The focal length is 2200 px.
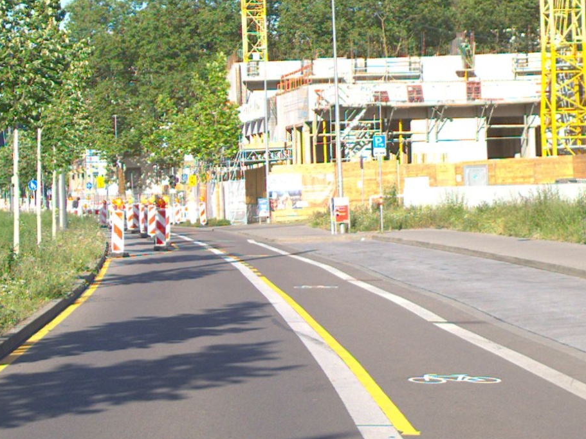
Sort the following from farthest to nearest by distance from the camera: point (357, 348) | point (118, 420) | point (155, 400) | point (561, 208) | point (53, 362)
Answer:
point (561, 208)
point (357, 348)
point (53, 362)
point (155, 400)
point (118, 420)

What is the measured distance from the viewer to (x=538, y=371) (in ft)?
62.7

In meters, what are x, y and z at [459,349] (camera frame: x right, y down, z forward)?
(1.63, 1.26, 21.64)

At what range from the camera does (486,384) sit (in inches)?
704

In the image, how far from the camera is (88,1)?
144ft

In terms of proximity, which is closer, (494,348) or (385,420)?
(385,420)

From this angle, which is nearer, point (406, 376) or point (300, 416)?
point (300, 416)

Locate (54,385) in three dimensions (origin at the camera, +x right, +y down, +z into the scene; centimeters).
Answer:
(-191, 132, 1758)

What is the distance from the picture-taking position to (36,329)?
2334cm

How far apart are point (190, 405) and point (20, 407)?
123 centimetres

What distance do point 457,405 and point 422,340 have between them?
7.03m

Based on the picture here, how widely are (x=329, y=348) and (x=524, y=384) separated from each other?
4.16 metres

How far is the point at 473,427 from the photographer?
572 inches

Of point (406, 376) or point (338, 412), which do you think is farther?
point (406, 376)

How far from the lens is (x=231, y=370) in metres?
19.1

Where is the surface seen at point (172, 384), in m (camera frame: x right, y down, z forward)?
(-0.97, 1.32, 17.65)

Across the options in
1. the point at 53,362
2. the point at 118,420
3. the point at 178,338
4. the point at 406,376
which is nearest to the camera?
the point at 118,420

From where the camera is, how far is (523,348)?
71.3 ft

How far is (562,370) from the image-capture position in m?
19.2

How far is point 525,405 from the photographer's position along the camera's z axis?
636 inches

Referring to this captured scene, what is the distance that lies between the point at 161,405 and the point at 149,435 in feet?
6.27

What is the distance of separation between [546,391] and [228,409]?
3.05m

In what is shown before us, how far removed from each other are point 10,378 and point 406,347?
5085 mm
